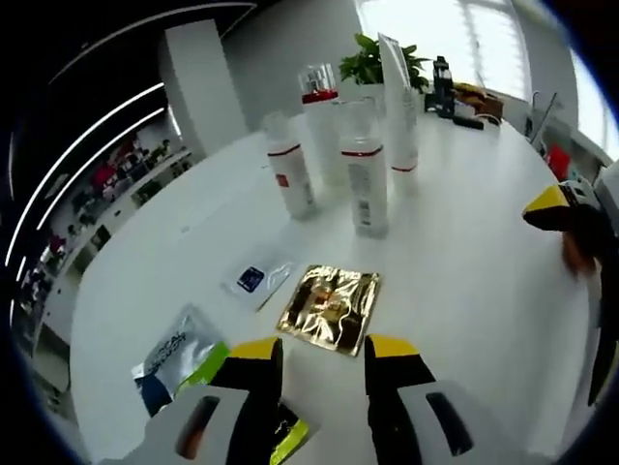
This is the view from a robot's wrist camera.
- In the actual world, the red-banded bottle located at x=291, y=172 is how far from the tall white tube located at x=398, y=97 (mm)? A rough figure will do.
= 136
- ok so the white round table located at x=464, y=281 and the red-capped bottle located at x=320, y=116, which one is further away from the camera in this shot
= red-capped bottle
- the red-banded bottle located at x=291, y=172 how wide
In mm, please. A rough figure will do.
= 33
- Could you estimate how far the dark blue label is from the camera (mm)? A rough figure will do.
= 178
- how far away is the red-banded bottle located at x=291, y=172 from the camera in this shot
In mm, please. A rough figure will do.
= 194
